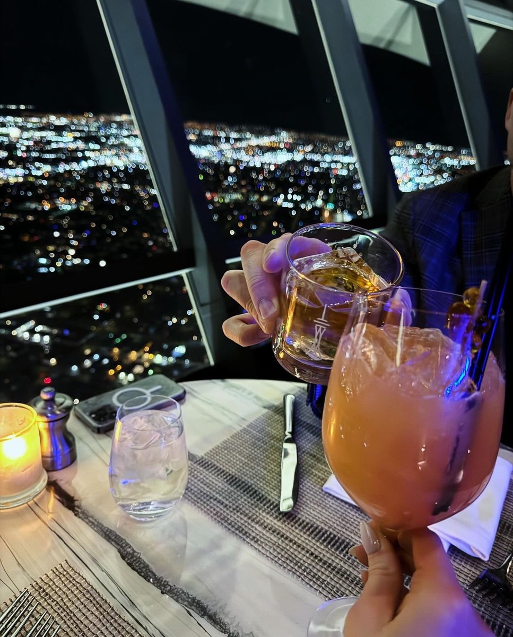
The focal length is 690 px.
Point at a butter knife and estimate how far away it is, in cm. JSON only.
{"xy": [288, 458], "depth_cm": 66.2}
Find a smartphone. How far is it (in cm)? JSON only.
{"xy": [115, 398], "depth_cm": 76.3}
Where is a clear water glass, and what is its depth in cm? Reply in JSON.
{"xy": [148, 456], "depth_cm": 58.9}
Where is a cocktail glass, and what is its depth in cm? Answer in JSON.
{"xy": [327, 292], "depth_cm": 50.7}
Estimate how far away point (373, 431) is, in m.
0.452
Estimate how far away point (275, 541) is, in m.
0.573
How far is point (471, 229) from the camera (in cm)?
92.3
